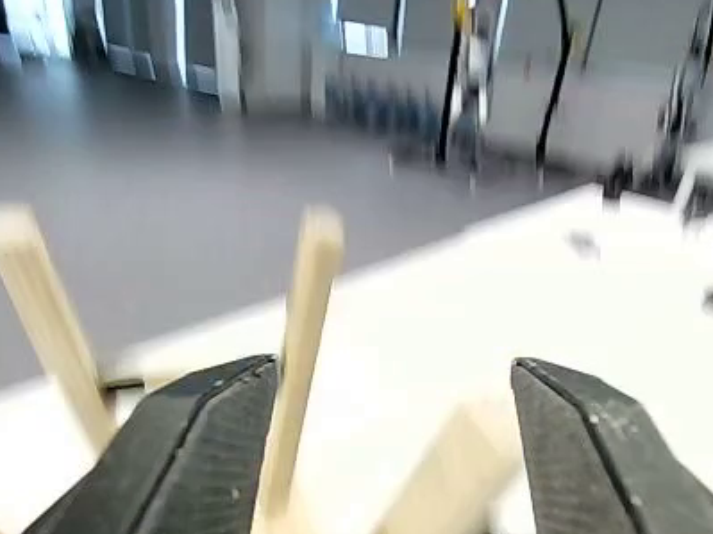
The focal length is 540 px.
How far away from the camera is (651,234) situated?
1201 mm

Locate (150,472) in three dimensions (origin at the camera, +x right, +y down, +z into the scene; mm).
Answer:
(-23, 23, 61)

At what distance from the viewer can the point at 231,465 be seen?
0.253ft

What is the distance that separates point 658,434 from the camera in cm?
6.2

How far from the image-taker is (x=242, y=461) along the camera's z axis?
0.082m

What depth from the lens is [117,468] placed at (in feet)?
0.206

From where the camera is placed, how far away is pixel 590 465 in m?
0.061

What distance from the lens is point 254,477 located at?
0.290 ft

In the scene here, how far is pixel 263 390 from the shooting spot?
3.63 inches

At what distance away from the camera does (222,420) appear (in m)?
0.075
